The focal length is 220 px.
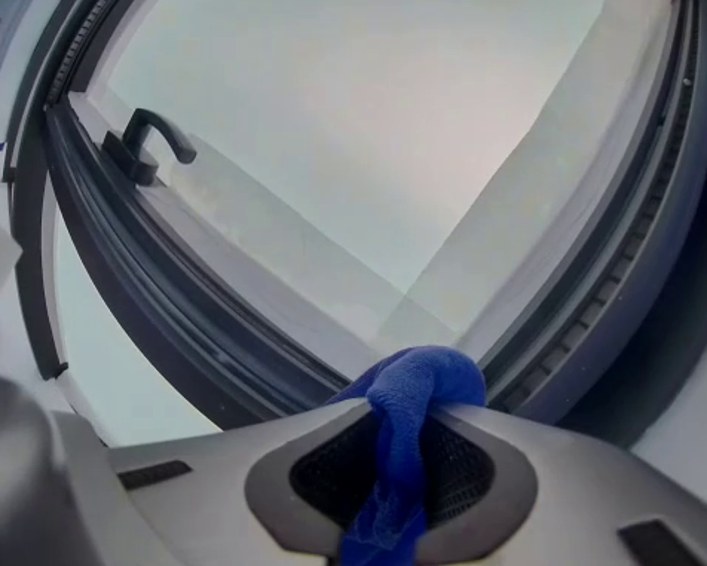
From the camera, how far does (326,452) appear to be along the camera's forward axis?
66 millimetres

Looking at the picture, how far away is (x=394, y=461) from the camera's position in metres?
0.079

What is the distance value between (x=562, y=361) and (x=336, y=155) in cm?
19.2

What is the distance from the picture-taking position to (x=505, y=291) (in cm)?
13.4

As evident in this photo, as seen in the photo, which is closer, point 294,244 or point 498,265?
point 498,265

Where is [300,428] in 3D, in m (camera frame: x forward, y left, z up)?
(0.072, 0.020, -0.051)

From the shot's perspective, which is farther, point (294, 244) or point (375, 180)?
point (294, 244)

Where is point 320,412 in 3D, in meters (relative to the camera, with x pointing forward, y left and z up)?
(0.086, 0.015, -0.054)

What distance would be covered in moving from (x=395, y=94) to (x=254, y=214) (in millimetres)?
145

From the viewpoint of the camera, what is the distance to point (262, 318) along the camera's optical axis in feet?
0.466

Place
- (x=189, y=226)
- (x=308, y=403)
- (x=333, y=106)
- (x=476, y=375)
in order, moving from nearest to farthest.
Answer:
(x=476, y=375) < (x=308, y=403) < (x=333, y=106) < (x=189, y=226)

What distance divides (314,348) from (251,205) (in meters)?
0.128

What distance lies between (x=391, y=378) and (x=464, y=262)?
10.5 cm

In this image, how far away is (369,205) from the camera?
6.30 inches

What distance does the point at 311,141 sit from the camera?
6.30 inches

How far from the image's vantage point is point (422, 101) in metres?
0.136

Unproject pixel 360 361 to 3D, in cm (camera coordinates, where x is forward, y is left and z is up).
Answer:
(15.3, -0.4, -5.5)

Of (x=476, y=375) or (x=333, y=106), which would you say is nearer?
(x=476, y=375)

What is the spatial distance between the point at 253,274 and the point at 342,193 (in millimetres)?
92

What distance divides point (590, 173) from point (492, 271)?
0.359 ft

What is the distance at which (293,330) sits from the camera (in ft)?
0.486

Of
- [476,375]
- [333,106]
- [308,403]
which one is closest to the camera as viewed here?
[476,375]

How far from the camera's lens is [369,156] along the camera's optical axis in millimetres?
153
